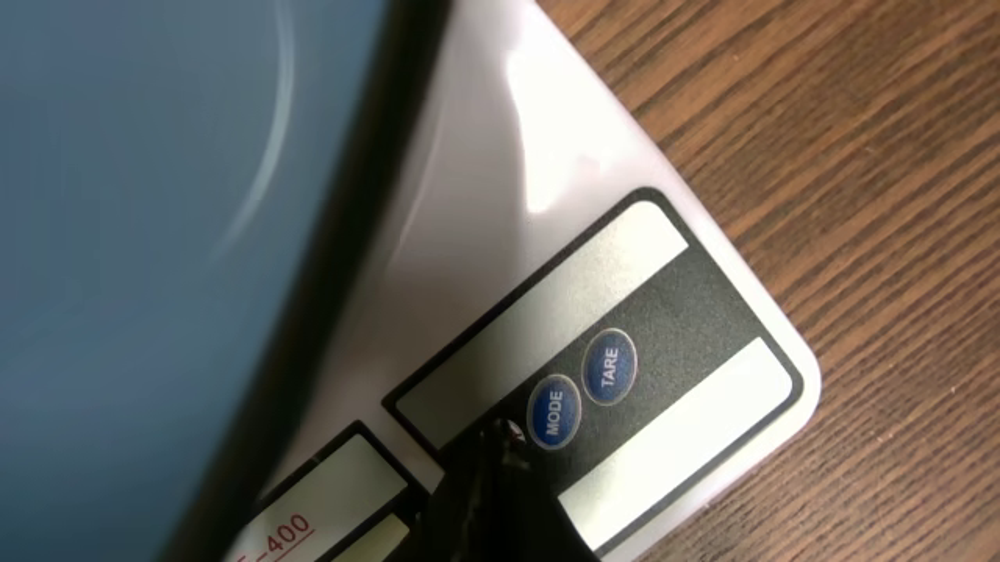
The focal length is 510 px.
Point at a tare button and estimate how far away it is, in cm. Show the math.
Location: (610, 358)
Endpoints: (610, 330), (610, 405)
Size in pixels = 405 - 330 = 75 px
True size ≈ 1.5 cm
Distance = focal length * true size / size in pixels = 510 * 1.5 / 75 = 10.2 cm
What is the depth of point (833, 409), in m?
0.12
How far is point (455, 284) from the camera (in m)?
0.10
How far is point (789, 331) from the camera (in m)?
0.10
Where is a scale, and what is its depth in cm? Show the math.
Location: (564, 309)
Endpoints: (364, 276), (777, 446)
Size in pixels = sqrt((777 - 364)^2 + (446 - 276)^2) = 447 px
True size ≈ 9.2 cm
Distance = focal length * true size / size in pixels = 510 * 9.2 / 447 = 10.5 cm
